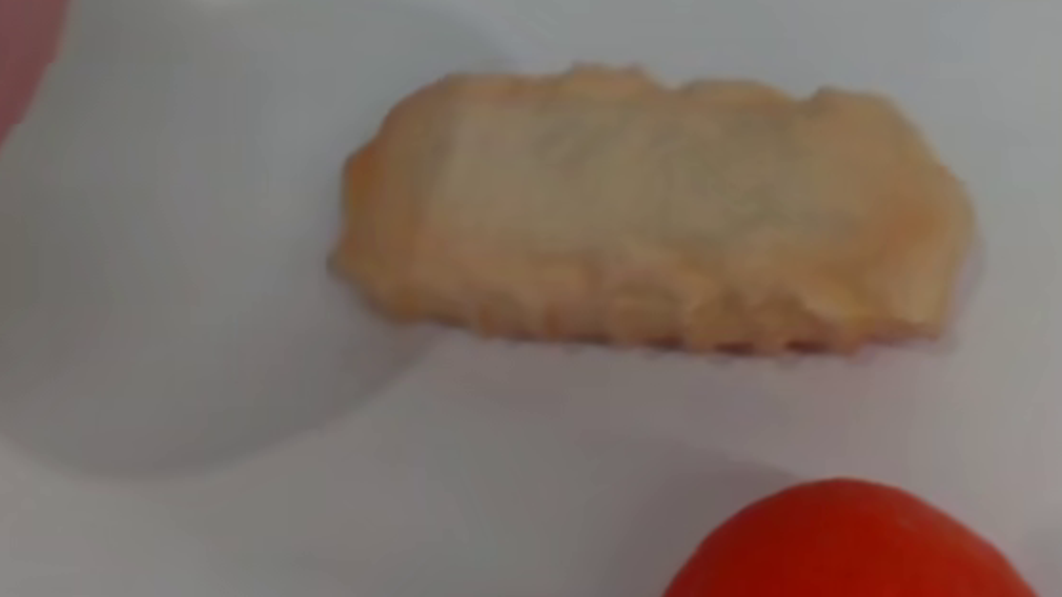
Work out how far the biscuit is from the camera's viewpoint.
26.3 cm.
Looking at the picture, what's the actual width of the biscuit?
6.5 cm.
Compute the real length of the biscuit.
14.8 cm.
